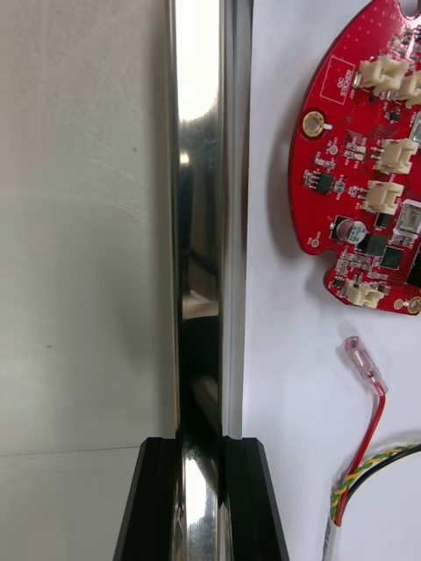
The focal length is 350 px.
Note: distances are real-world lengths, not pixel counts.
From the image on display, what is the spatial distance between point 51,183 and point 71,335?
51mm

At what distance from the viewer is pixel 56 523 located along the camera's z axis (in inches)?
5.51

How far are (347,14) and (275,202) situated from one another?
0.193 feet

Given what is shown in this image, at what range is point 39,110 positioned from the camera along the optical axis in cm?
10.1

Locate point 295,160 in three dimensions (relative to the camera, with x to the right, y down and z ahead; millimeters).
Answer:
(27, -36, 103)

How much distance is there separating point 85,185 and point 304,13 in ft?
0.28

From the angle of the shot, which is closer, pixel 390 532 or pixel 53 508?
pixel 53 508

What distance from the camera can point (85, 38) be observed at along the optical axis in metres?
0.10

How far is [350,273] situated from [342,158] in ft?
0.12

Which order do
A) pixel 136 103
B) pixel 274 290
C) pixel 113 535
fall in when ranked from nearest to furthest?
pixel 136 103
pixel 274 290
pixel 113 535

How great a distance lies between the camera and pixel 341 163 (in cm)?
10.4

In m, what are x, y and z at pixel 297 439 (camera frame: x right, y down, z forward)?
(0.039, 0.066, 0.142)

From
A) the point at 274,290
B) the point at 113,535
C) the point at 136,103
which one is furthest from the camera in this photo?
the point at 113,535

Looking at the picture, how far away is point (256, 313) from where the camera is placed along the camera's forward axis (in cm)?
12.5

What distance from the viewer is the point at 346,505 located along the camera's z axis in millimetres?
154

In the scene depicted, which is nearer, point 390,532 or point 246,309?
point 246,309

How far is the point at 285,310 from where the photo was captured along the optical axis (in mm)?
126

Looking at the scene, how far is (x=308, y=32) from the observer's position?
0.345ft

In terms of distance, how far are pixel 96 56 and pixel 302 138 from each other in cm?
6.4

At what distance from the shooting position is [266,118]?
0.362ft

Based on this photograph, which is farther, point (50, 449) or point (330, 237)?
point (50, 449)

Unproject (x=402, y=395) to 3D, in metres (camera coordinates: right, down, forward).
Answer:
(0.082, 0.048, 0.141)

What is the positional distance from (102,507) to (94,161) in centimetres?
13.4
